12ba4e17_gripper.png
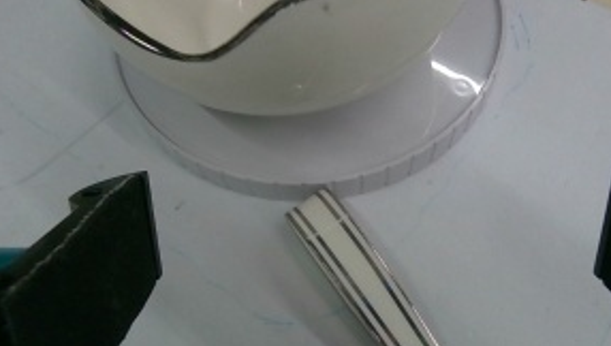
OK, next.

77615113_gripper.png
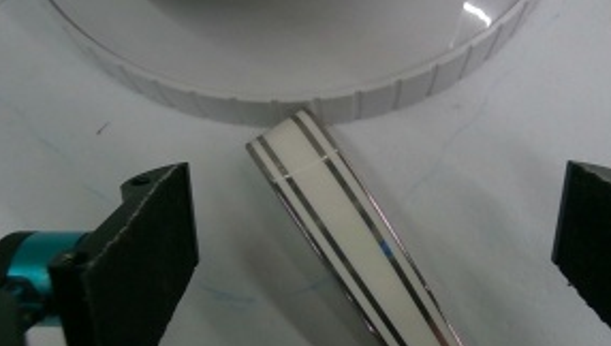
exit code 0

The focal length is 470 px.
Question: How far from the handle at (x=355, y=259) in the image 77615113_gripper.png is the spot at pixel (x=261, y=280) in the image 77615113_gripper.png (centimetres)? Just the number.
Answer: 2.8

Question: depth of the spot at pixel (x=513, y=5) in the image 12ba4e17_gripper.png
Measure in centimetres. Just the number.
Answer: 21.1

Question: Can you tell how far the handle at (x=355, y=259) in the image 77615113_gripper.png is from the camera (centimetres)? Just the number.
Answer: 9.9

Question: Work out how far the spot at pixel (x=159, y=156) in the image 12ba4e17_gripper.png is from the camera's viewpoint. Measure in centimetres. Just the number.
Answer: 19.0

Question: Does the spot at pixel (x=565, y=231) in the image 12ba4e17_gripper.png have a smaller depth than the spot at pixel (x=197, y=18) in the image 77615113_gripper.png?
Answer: no

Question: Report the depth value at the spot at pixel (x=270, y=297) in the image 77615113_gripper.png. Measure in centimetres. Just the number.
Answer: 11.3

